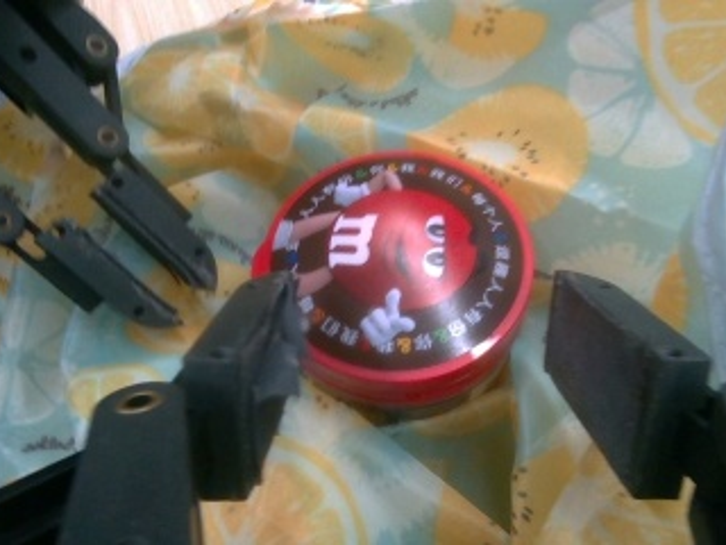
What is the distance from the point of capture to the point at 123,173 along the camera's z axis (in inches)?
5.35

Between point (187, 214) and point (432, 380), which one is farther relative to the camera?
point (187, 214)

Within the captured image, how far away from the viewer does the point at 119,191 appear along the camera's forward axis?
13.5 centimetres

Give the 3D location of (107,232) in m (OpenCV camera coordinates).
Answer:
(-0.083, -0.013, 0.164)

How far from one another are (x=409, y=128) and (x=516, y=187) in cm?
3.8

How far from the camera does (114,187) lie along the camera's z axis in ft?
0.45

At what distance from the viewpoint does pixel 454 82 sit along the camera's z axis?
0.14 metres

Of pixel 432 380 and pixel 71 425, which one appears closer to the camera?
pixel 432 380

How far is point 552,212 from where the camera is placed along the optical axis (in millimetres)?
123

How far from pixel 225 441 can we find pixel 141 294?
0.262 ft

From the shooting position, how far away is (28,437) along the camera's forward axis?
14.5cm

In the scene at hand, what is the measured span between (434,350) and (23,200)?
0.486ft

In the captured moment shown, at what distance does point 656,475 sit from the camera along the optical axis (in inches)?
2.64

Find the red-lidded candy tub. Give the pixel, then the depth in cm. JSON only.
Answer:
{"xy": [398, 273], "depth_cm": 11.5}

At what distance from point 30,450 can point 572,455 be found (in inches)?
5.75

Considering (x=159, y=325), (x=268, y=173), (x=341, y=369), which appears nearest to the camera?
(x=341, y=369)

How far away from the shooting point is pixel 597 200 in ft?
0.39

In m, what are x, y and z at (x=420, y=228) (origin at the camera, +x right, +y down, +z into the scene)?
(0.014, -0.011, 0.118)
